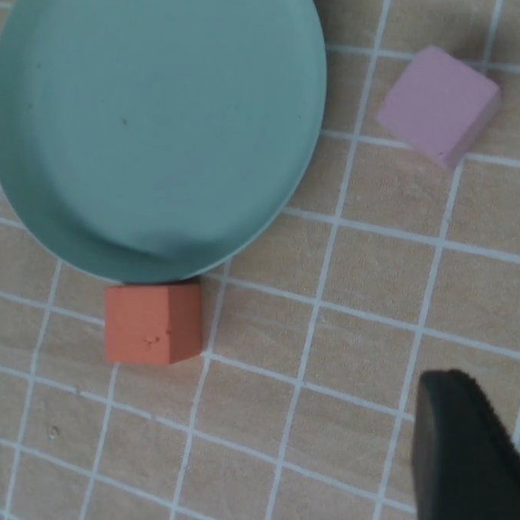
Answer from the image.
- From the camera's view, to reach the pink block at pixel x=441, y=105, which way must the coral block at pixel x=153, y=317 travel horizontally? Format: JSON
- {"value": "right"}
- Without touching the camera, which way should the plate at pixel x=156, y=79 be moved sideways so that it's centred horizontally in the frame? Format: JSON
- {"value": "right"}
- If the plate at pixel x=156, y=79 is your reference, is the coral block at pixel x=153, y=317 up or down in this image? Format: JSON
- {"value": "down"}
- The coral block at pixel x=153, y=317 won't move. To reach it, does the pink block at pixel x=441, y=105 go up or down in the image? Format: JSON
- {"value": "down"}
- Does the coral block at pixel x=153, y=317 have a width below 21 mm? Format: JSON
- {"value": false}
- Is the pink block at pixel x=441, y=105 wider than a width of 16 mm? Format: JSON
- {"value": true}
